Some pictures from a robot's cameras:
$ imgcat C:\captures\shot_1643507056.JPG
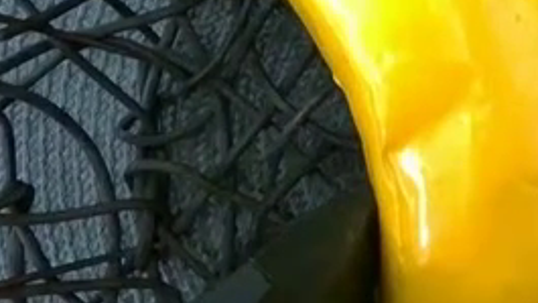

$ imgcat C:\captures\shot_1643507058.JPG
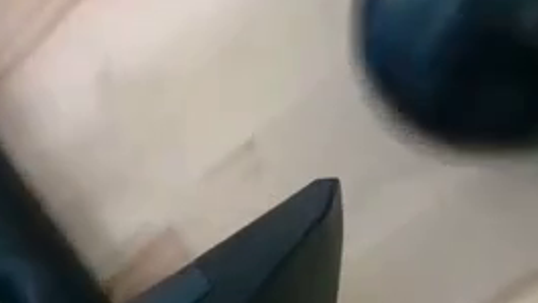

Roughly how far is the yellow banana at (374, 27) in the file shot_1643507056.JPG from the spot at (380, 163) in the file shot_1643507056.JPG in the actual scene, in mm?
Somewhere around 17 mm.
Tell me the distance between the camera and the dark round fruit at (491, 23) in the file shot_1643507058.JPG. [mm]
Estimated at 112 mm.
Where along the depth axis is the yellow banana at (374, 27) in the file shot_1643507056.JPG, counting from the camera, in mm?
It's 82 mm away.
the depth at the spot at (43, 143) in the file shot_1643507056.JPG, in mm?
That's 196 mm.
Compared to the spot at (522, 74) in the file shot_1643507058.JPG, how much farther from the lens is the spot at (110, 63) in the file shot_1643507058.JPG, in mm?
My estimate is 86 mm.
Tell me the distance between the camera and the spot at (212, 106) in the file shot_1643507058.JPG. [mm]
Its depth is about 189 mm.
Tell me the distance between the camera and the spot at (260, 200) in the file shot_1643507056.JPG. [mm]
About 188 mm from the camera.
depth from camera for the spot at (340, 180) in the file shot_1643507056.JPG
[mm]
That's 184 mm.
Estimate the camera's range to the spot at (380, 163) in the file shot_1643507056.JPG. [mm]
The depth is 84 mm.
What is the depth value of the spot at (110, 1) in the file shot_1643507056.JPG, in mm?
About 191 mm.
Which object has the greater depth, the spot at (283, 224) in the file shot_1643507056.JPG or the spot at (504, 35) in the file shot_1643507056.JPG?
It would be the spot at (283, 224) in the file shot_1643507056.JPG.
